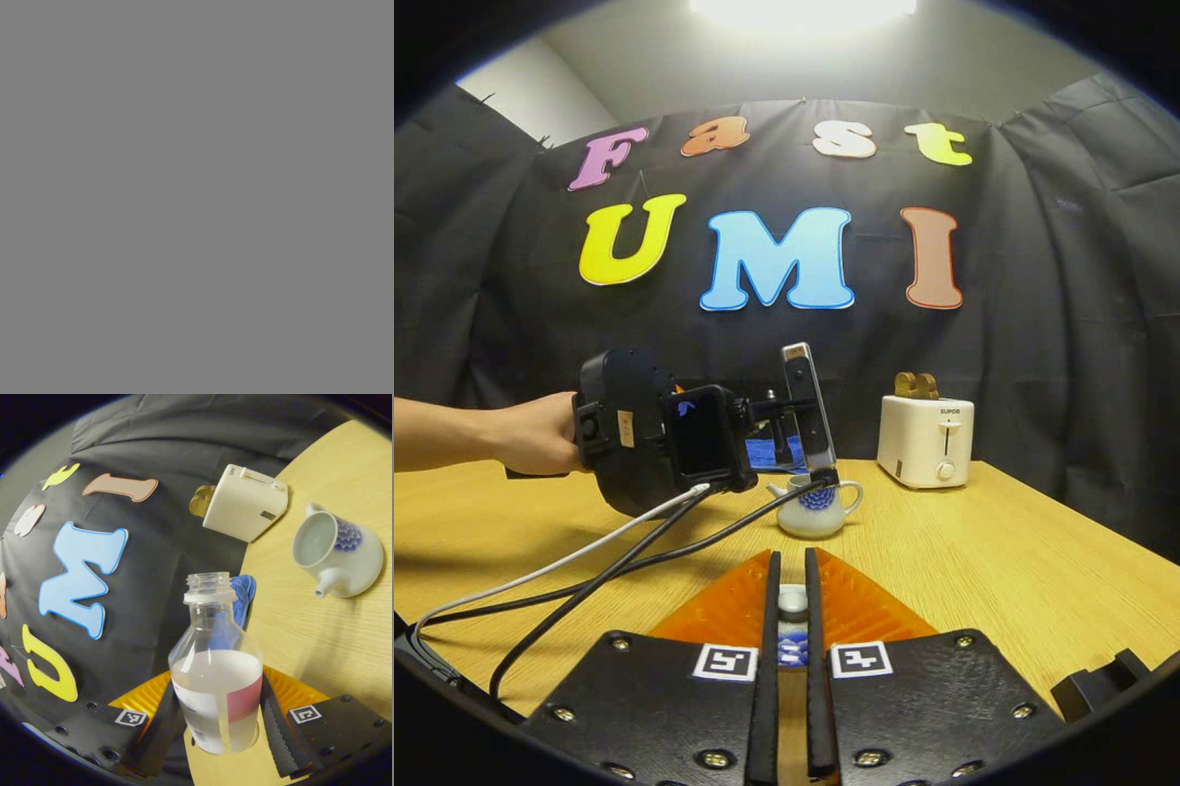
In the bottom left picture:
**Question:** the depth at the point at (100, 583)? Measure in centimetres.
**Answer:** 48 cm

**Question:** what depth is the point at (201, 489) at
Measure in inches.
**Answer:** 14 in

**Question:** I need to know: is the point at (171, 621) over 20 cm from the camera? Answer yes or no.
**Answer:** Yes

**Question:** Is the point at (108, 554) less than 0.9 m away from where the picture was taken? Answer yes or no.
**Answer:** Yes

